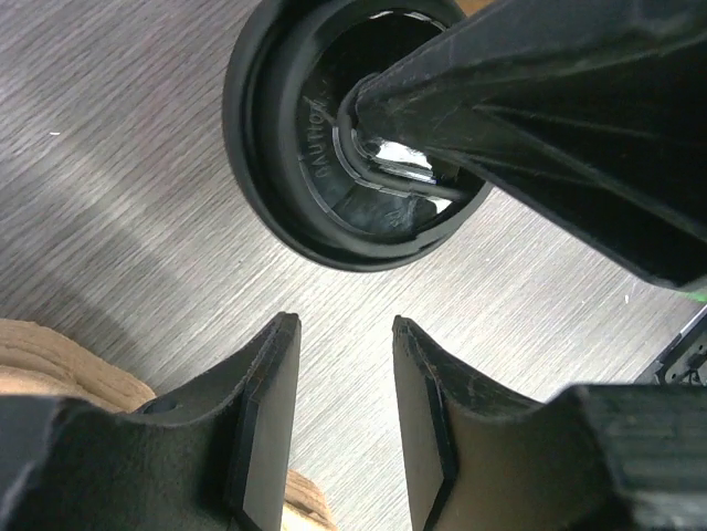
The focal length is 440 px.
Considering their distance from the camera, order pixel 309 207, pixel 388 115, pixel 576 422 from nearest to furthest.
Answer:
pixel 576 422 < pixel 388 115 < pixel 309 207

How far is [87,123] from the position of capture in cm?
17.7

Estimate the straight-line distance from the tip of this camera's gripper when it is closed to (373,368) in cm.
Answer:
13.6

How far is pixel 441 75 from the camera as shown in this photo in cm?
7.3

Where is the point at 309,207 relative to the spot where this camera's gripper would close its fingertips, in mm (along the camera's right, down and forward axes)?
(-9, -34, -32)

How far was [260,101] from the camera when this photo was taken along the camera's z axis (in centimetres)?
11.1

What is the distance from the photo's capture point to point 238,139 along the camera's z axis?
4.39 inches

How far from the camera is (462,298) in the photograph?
28.9 cm

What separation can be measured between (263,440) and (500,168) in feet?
0.251

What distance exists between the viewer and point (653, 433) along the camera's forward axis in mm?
33

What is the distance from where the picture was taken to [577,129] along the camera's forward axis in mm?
72

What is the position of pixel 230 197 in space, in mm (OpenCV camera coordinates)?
(-60, -34, 209)

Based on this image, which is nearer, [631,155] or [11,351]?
[631,155]

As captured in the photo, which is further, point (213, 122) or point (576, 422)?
point (213, 122)

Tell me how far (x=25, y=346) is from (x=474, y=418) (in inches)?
6.01

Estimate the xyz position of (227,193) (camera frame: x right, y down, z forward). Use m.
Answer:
(-0.061, -0.036, 0.208)

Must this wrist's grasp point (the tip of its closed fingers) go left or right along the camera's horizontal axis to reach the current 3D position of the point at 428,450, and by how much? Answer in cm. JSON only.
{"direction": "right", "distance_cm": 1.7}

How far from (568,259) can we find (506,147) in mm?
266

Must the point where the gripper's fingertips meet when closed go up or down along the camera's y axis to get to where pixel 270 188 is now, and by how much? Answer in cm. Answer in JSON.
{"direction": "up", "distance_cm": 4.0}

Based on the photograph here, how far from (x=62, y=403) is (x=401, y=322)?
0.108 m

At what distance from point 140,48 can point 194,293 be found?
111 mm

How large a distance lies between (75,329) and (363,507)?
228 millimetres

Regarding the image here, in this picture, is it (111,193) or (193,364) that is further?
(193,364)

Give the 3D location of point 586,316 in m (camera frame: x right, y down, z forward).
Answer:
(0.187, 0.040, 0.349)

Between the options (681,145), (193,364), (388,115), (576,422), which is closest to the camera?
(576,422)

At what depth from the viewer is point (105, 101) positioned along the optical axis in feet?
0.581

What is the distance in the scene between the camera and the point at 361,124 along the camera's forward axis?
11.0cm
